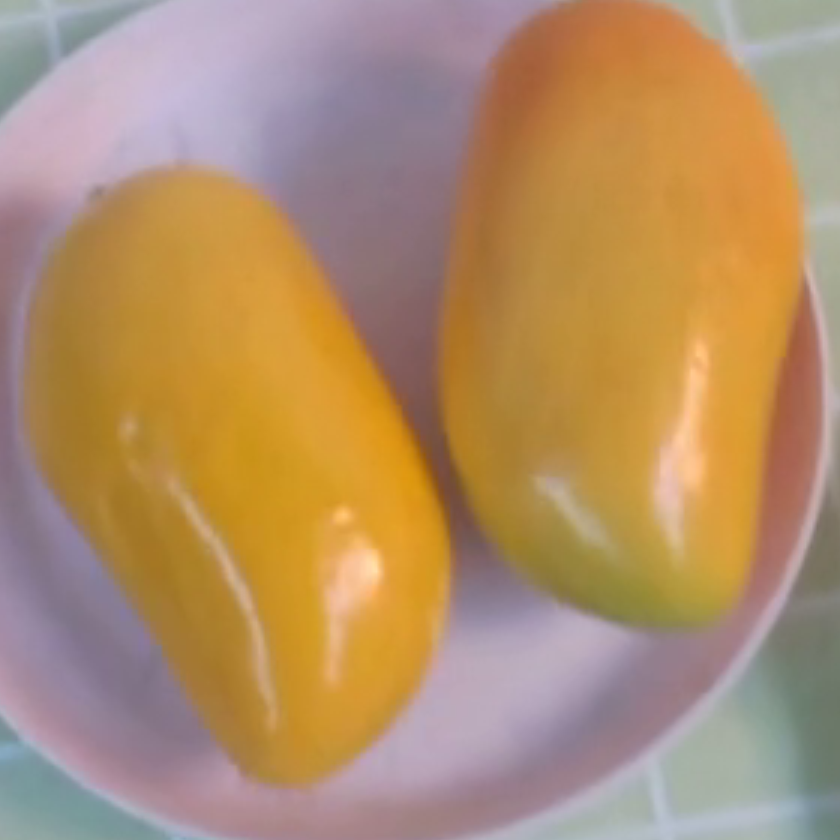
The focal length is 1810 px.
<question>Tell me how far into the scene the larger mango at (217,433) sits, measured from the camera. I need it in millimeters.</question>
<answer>The depth is 321 mm.</answer>
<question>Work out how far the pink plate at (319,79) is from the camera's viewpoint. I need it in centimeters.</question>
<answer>Its depth is about 39 cm.</answer>
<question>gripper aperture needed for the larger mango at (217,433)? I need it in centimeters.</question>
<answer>That'd be about 6 cm.</answer>
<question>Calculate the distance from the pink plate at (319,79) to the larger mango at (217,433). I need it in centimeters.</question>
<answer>About 11 cm.</answer>
